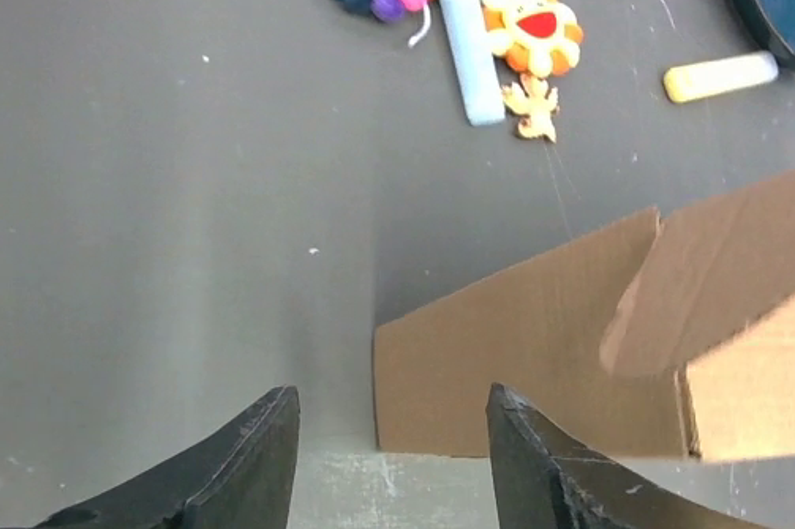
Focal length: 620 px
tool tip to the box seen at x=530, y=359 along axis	3.9 centimetres
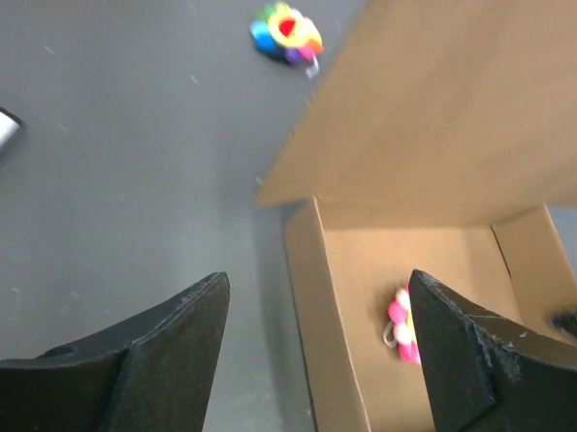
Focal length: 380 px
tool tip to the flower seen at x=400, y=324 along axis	6.0 centimetres
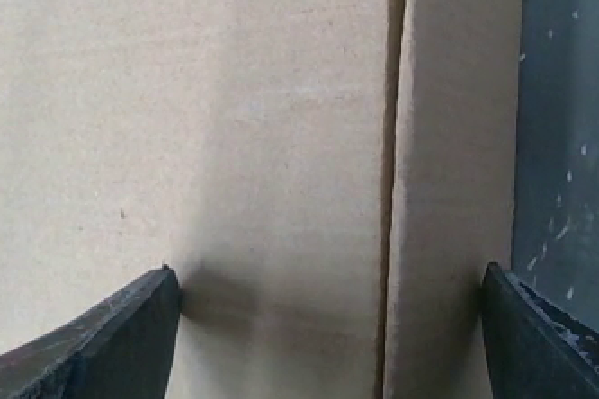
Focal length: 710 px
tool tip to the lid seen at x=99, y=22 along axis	5.8 centimetres
